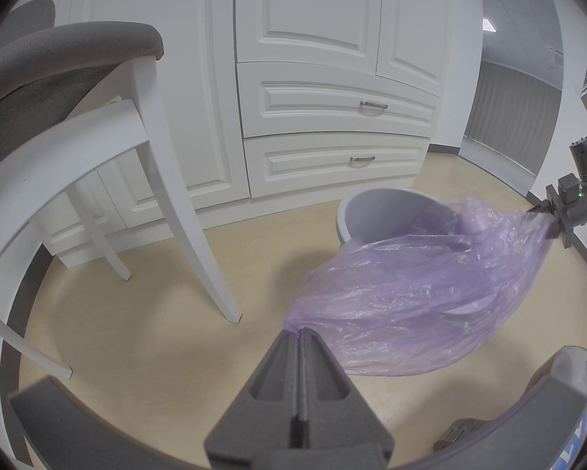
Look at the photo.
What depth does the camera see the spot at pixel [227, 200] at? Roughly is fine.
52 centimeters.
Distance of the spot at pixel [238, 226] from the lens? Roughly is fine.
58 centimeters.
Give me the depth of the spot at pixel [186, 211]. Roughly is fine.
18 centimeters.
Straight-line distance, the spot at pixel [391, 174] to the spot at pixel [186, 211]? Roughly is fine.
78 centimeters.
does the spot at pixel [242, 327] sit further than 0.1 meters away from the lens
Yep.
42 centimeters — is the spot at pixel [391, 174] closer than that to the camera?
Nope.
